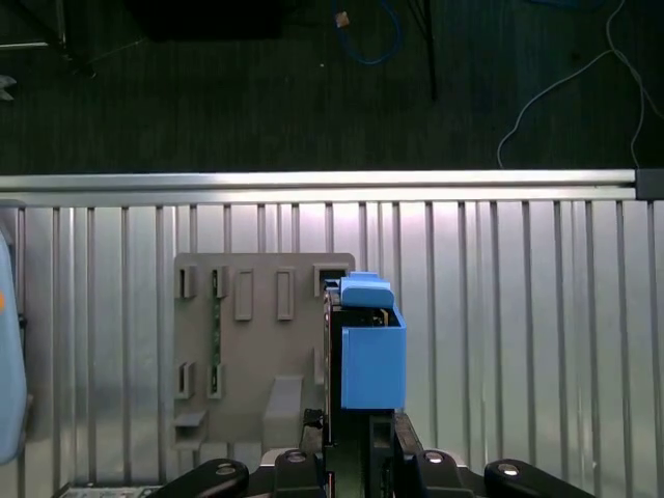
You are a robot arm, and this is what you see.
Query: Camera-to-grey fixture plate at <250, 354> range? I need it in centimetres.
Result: 46.7
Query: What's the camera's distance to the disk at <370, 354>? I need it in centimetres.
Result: 12.2
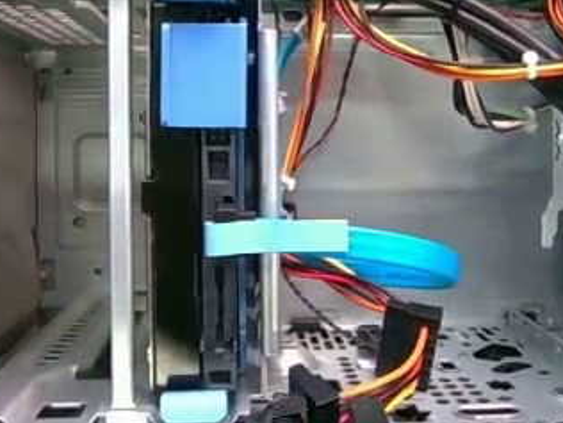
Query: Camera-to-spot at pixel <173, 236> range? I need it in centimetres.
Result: 18.2
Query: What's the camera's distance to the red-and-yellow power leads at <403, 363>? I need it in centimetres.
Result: 18.8
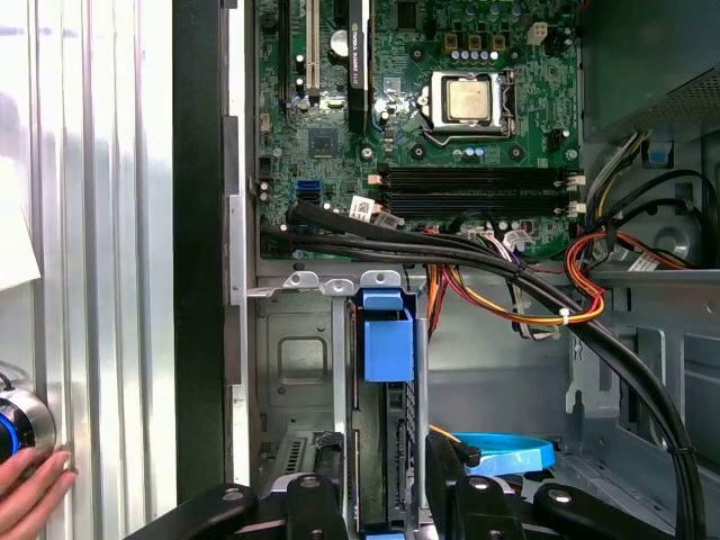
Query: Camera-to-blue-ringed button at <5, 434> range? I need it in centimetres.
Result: 31.0
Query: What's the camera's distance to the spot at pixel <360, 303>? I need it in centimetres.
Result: 19.7
